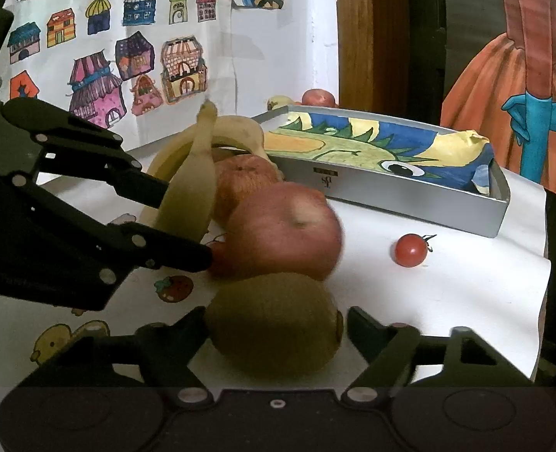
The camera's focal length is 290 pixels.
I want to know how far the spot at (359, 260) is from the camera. I'd say 20.7 cm.
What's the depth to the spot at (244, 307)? Looks like 10.7 cm.
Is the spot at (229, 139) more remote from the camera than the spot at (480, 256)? yes
